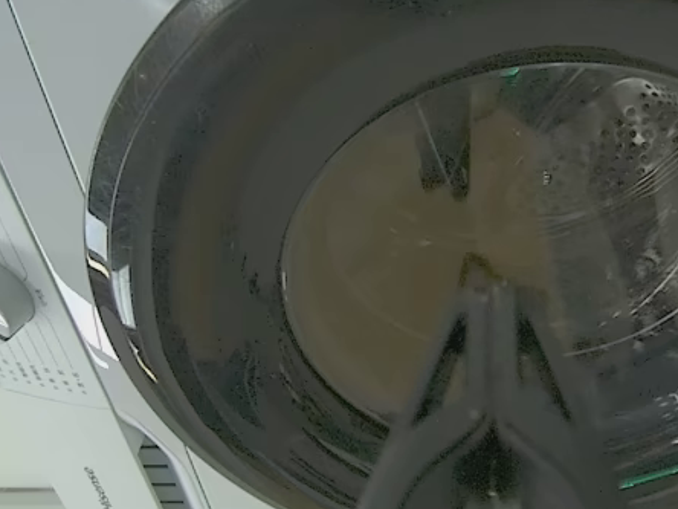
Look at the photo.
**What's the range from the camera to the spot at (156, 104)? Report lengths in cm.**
~34.0 centimeters.

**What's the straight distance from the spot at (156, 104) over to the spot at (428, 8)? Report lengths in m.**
~0.123 meters.

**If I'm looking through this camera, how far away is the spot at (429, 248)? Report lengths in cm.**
~46.1 centimeters.

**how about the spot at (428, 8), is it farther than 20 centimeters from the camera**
Yes.

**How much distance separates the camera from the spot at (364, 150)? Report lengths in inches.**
~15.6 inches.

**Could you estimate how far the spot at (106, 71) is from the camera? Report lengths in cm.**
~38.7 centimeters.

